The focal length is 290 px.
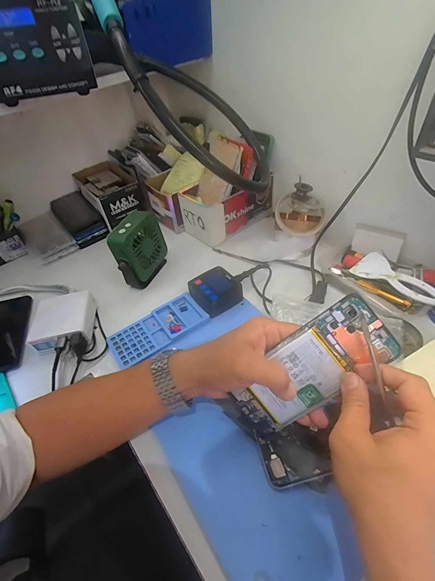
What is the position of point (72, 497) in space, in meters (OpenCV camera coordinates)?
(-0.236, 0.335, 0.457)

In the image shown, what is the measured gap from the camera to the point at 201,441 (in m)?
0.331

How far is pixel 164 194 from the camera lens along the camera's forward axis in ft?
1.997

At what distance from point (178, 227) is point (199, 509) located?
494 mm

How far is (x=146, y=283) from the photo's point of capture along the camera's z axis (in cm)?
52.5

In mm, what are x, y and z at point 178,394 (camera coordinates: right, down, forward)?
(-41, 109, 302)

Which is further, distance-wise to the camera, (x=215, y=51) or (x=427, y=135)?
(x=215, y=51)

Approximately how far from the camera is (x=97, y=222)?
614mm

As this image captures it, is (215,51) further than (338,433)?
Yes

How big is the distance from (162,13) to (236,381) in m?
0.597

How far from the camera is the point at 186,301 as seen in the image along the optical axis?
18.73 inches

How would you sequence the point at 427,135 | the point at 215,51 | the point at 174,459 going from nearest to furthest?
1. the point at 427,135
2. the point at 174,459
3. the point at 215,51

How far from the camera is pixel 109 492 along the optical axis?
0.486 metres

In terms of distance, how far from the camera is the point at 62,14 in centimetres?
38.8

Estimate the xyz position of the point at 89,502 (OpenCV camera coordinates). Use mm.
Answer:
(-213, 351, 468)

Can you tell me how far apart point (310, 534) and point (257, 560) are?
0.174ft

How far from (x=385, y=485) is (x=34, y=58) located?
0.601 m

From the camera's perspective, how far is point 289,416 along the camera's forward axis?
296mm

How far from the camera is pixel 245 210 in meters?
0.588

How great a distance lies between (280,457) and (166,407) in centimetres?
13.3

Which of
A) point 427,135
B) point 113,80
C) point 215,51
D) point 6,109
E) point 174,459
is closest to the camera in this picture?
point 427,135

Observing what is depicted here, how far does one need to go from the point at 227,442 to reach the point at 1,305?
2.289 ft

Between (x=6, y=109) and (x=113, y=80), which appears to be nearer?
(x=6, y=109)
